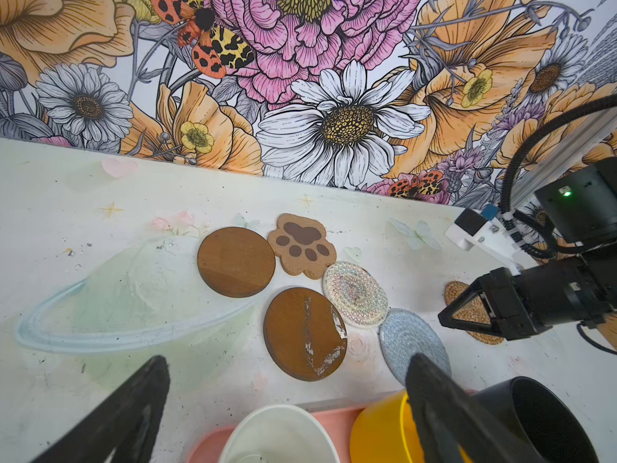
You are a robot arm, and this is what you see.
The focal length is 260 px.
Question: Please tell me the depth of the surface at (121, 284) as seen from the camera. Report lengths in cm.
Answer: Looks like 29.3 centimetres.

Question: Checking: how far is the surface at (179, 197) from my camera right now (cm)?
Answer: Roughly 41.3 centimetres.

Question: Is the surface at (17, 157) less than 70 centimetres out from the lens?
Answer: yes

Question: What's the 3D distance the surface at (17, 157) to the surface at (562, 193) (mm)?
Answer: That's roughly 687 millimetres.

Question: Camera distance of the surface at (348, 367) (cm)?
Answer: About 33.6 centimetres from the camera.

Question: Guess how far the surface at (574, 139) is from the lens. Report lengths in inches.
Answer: About 25.9 inches.

